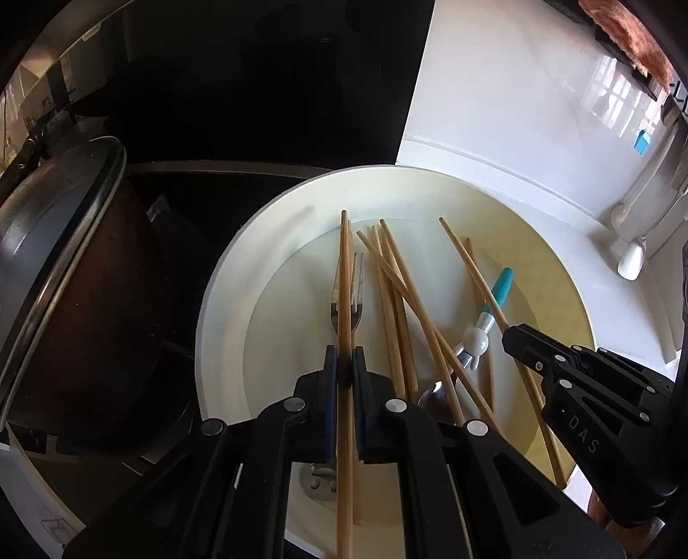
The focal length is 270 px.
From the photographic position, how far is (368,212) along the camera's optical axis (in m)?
0.235

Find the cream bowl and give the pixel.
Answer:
(223, 301)

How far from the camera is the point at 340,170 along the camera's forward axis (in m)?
0.194

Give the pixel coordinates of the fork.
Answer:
(354, 301)

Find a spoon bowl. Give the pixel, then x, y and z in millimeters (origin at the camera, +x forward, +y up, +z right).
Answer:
(434, 396), at (162, -74, 61)

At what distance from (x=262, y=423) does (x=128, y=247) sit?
10.4cm

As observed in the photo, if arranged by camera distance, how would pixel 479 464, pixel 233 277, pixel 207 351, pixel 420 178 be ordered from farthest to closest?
1. pixel 420 178
2. pixel 233 277
3. pixel 207 351
4. pixel 479 464

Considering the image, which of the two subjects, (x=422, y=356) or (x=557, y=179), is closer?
(x=422, y=356)

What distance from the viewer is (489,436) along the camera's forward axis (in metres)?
0.058

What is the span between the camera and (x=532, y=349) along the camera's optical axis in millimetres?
122

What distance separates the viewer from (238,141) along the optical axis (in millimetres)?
281

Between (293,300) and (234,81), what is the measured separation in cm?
25.3

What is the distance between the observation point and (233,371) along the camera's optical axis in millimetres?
152

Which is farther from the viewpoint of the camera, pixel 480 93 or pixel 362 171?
pixel 480 93

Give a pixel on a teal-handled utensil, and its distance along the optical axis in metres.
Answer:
[499, 288], 0.195 metres

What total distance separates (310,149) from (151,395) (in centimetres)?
29.5

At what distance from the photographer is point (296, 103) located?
233 millimetres

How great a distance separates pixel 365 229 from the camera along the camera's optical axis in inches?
9.34

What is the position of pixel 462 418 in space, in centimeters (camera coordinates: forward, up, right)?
(14.5, -8.5, 7.7)

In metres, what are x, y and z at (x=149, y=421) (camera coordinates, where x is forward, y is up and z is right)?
(0.118, -0.085, -0.124)

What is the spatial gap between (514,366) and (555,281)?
3.44 inches
